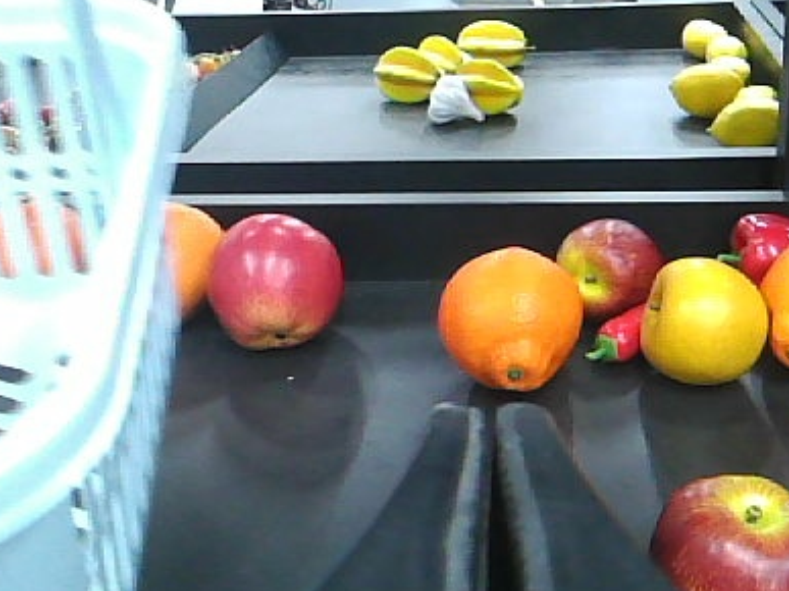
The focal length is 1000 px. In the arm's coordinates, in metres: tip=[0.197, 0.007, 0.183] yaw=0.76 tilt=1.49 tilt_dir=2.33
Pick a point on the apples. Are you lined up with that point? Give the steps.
Apples: at (745, 561)
Spot straight below the gripper: below the image
Error right in the image ≈ 0.097 m
Error up in the image ≈ 0.217 m
Image right, in the arm's axes = (cos(yaw), sin(yaw)) = (cos(0.76), sin(0.76)) = (0.725, 0.689)
Image up, in the arm's axes = (-sin(yaw), cos(yaw)) = (-0.689, 0.725)
Move = error right × image right + error up × image up = 0.097 × (0.725, 0.689) + 0.217 × (-0.689, 0.725) = (-0.079, 0.224) m
New position = tip + move = (0.197, 0.007) + (-0.079, 0.224) = (0.118, 0.231) m
Distance to move = √((-0.079)² + 0.224²) = 0.238 m
Lined up (within 0.02 m)? 0.238 ≥ 0.02, so no
